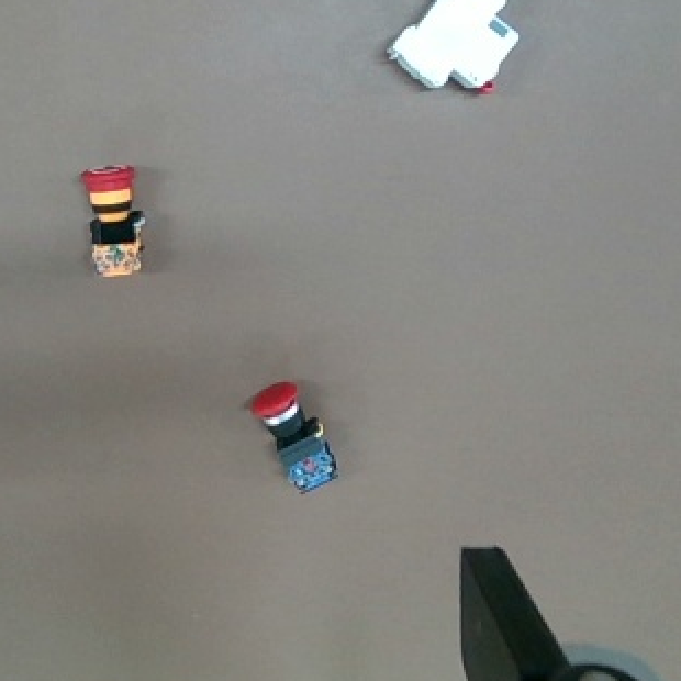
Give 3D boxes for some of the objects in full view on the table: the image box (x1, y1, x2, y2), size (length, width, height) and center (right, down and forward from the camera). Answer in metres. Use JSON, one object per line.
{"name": "toy figure with red hat", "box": [250, 382, 338, 494], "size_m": [0.081, 0.038, 0.033], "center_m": [-0.035, 0.069, 0.655]}

